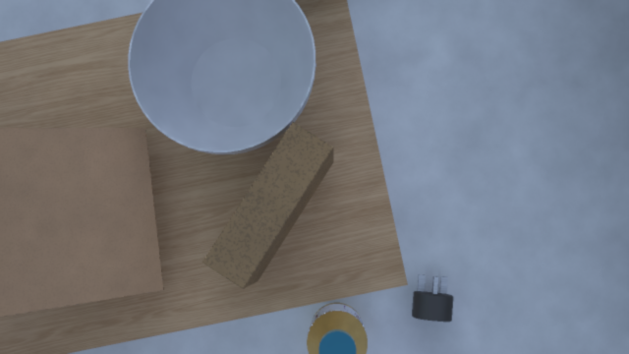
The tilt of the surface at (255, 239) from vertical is 90°.
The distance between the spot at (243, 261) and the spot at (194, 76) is 22 centimetres.
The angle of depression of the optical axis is 84°.
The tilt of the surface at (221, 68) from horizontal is 0°.
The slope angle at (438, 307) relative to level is 3°.
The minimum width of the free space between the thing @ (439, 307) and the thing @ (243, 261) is 13 centimetres.
